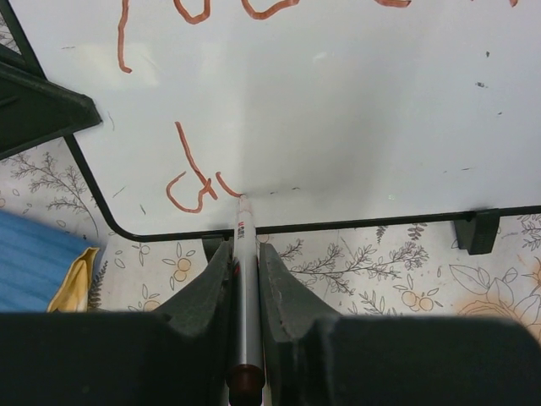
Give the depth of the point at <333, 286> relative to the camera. 242 millimeters
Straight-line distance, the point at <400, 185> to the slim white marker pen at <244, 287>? 131 millimeters
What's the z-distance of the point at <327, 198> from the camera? 215 millimeters
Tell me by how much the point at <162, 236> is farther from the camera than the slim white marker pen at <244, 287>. 117 millimeters
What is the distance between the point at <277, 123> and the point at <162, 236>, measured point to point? 105 millimeters
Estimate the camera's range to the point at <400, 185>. 210 millimeters
